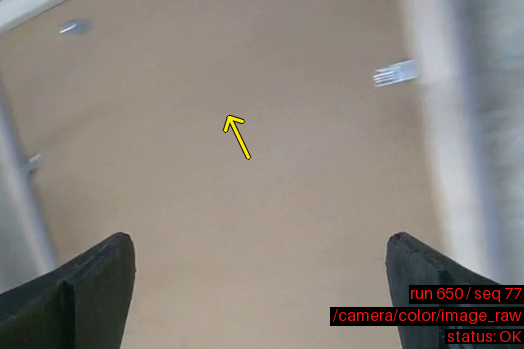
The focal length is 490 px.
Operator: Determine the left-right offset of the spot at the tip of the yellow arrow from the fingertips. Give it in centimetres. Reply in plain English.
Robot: 1.8cm to the left, more or less.
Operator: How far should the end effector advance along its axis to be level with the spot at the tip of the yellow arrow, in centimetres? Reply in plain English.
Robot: Estimated 12.2cm.
